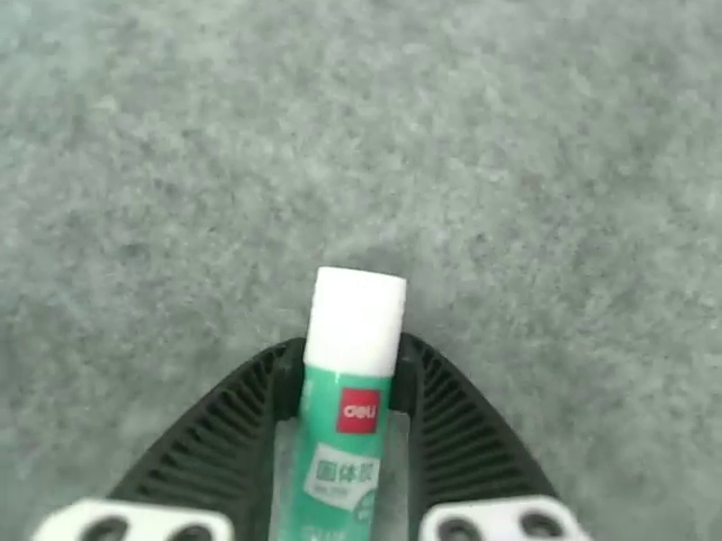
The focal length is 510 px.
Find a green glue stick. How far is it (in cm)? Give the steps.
Location: (357, 310)
Opposite edges: (301, 402), (387, 415)
Span in pixels = sqrt((387 - 301)^2 + (415 - 402)^2) = 87 px
Actual span ≈ 1.8 cm
Distance = focal length * actual span / span in pixels = 510 * 1.8 / 87 = 10.6 cm
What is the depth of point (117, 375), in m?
0.119
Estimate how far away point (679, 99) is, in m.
0.136
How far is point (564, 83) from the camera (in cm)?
13.2
